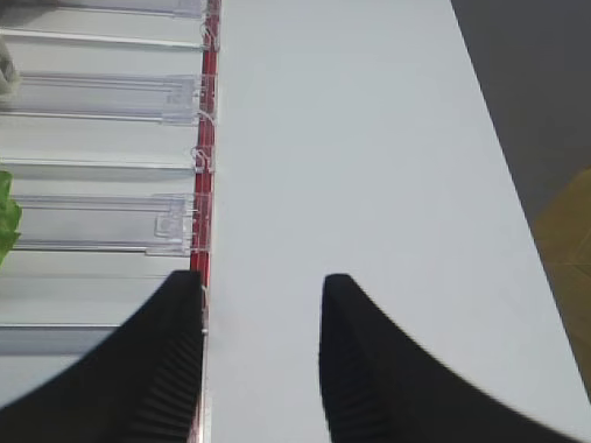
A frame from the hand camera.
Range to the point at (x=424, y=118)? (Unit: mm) roughly 414 mm
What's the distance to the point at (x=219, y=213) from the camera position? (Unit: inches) roughly 13.7 in
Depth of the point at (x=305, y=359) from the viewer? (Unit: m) roughly 0.309 m
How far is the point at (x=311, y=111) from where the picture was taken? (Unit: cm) roughly 40.5 cm
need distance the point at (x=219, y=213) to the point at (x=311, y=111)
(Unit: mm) roughly 110 mm
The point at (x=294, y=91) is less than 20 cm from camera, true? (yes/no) no
